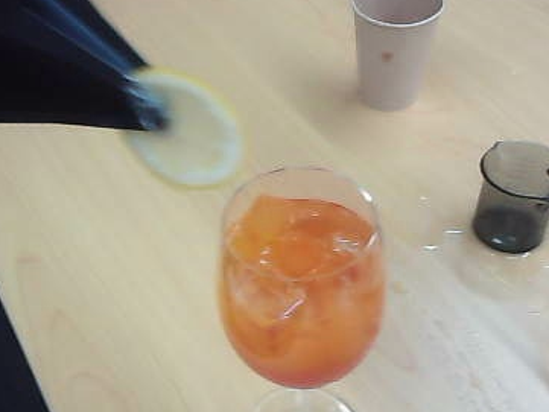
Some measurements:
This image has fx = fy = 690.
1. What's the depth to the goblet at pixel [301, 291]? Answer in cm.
Depth: 28.1 cm.
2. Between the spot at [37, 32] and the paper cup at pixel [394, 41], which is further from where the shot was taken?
Farther: the paper cup at pixel [394, 41]
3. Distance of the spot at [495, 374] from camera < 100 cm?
yes
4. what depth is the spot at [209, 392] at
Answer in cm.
Maybe 45.0 cm.
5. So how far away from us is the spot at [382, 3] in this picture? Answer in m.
The camera is 0.631 m from the spot at [382, 3].
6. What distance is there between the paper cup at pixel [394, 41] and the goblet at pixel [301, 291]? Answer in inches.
It comes to 14.3 in.
